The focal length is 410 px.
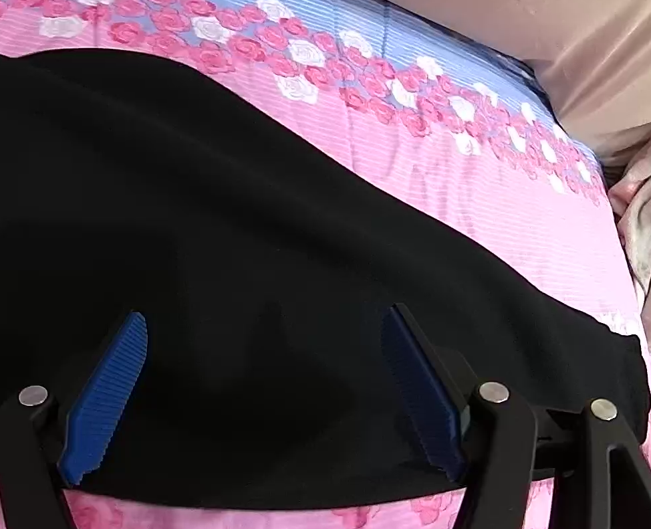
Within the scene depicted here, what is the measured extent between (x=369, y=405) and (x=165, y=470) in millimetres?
105

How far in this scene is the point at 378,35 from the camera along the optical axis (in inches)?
15.86

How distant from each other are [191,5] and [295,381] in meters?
0.312

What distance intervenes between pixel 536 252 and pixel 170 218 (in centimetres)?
35.1

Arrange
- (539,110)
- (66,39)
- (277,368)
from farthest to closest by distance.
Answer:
1. (539,110)
2. (66,39)
3. (277,368)

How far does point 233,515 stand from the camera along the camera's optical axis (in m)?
0.167

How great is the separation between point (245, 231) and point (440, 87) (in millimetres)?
333

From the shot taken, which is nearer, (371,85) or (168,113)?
(168,113)

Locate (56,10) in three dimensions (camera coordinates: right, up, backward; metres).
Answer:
(-0.202, 0.191, -0.219)

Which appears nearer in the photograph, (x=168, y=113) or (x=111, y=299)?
(x=111, y=299)

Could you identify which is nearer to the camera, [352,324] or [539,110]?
[352,324]

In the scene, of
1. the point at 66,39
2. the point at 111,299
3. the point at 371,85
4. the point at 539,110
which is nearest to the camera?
the point at 111,299

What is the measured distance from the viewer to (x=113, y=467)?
0.143m

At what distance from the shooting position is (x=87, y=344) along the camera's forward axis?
15.3cm

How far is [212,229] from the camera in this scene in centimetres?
19.6

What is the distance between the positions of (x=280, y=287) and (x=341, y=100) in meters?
0.197

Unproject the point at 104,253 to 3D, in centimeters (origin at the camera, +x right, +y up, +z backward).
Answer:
(-9.9, 0.3, -16.7)

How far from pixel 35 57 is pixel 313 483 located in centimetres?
27.7

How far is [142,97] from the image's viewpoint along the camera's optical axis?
19.2cm

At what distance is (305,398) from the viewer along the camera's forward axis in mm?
192

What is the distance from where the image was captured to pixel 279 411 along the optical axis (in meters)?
0.185

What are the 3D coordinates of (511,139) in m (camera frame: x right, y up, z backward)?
(0.236, 0.144, -0.458)

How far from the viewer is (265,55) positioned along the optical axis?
0.307m
